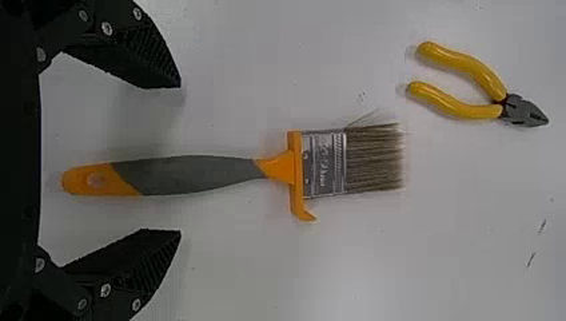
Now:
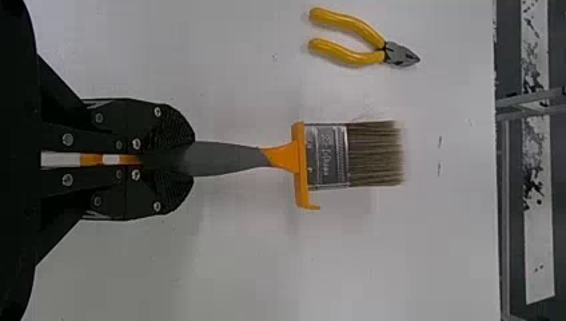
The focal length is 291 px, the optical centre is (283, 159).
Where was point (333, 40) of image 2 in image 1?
[438, 84]
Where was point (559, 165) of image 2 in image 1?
out of view
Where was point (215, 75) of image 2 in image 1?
[287, 112]
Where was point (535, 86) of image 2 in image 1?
out of view
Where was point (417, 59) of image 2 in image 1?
[545, 121]
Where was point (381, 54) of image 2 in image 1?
[497, 108]
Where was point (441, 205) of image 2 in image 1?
[522, 303]
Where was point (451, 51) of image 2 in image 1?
out of view
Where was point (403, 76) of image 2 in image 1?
[518, 139]
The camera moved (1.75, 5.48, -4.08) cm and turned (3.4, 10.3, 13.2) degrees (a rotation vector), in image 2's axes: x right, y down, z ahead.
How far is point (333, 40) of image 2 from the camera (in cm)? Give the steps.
Match in image 1: (438, 84)
Lens distortion: small
Corrected for the turn = (438, 84) rotated by (-3.4, -10.3, -13.2) degrees = (358, 82)
Parallax in y = 82 - 40 = 42 px
Pixels from centre = 82 - 159 = -77 px
Depth = (focal length * move down - pixels from centre * move ahead) / parallax = (291 * 5.48 - (-77) * (-4.08)) / 42 = (1594.68 - 314.16) / 42 = 1280.52 / 42 = 30.5 cm
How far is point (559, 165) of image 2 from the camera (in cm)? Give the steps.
Match in image 1: out of view, so can't triangulate
Depth by eye ≈ 222.0 cm
